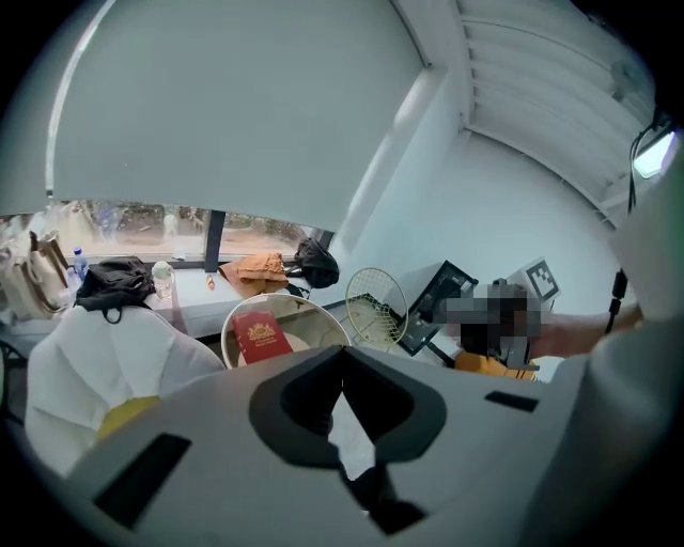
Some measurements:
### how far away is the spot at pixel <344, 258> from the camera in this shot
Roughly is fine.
1.35 metres

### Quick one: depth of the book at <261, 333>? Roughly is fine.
0.56 metres

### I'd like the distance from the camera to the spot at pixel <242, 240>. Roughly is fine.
1.02 metres

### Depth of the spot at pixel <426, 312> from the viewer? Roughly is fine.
1.53 metres

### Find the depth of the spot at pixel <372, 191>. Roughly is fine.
1.18 metres

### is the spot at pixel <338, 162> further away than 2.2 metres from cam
No

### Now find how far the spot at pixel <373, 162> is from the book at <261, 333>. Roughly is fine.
1.38 metres

